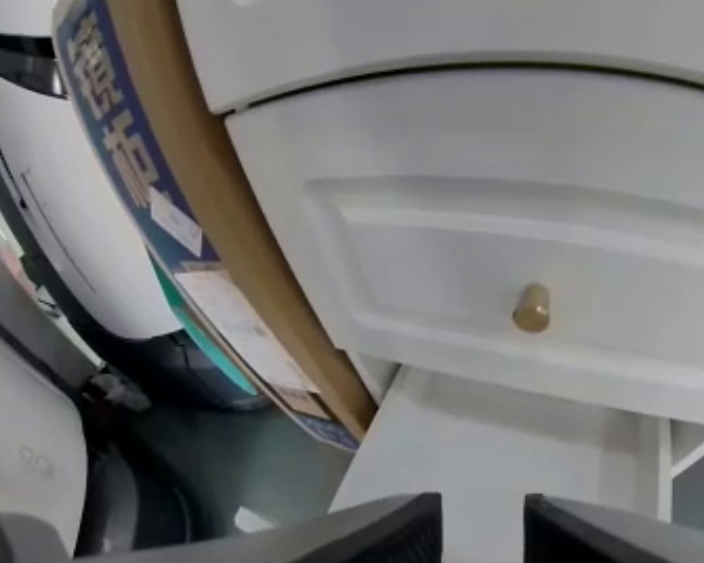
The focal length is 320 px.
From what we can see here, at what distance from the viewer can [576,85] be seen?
0.294 feet

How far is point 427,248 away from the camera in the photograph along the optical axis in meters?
0.180

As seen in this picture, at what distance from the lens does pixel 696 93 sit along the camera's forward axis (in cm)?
6.1

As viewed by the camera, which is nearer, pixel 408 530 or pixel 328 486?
pixel 408 530

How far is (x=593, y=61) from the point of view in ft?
0.259

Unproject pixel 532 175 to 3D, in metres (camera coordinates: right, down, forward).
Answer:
(0.073, -0.049, 0.121)

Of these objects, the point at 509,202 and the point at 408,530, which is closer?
the point at 408,530

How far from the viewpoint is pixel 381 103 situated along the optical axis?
0.465 ft

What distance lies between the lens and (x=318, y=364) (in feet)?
1.099

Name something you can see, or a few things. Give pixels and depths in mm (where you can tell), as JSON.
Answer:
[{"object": "white desk", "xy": [581, 1]}, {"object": "shut drawer", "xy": [696, 303], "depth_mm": 96}, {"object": "brass knob", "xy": [532, 307], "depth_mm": 136}]

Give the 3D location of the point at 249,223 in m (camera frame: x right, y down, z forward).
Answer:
(-0.077, -0.043, 0.255)

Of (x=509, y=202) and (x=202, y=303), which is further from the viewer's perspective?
(x=202, y=303)

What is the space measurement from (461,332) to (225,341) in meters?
0.298

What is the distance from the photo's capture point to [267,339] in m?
0.336

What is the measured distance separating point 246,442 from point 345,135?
0.649m

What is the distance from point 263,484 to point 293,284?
0.474 m

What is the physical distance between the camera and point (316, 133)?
0.172 meters

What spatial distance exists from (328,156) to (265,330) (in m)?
0.197
